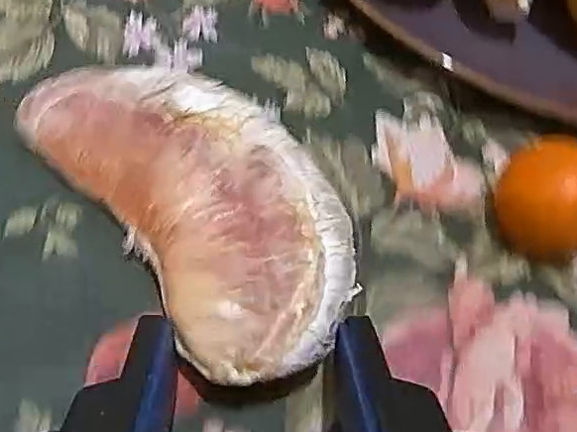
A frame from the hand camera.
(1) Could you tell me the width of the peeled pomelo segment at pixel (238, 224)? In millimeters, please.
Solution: approx. 43 millimeters
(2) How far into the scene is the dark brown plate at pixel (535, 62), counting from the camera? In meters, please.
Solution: approx. 0.202 meters
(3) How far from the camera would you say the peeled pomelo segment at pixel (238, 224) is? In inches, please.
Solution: approx. 5.0 inches
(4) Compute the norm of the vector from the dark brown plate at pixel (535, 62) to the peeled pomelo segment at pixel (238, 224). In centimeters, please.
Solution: approx. 13.9 centimeters
